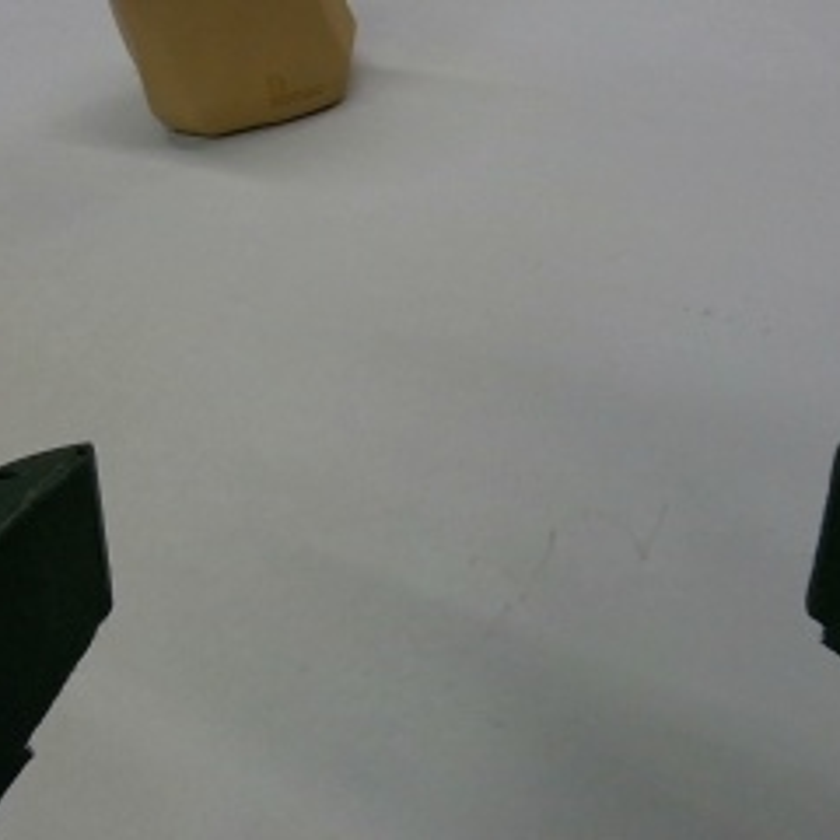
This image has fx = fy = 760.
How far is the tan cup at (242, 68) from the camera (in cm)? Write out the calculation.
Actual size: about 7.3 cm
Opposite edges: (138, 68), (351, 68)
Size in pixels = 351 - 138 = 213 px
Depth = focal length * actual size / size in pixels = 760 * 7.3 / 213 = 26.0 cm
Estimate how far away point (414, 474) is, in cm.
17.1
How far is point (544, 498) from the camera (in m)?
0.164
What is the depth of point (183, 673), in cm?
14.7
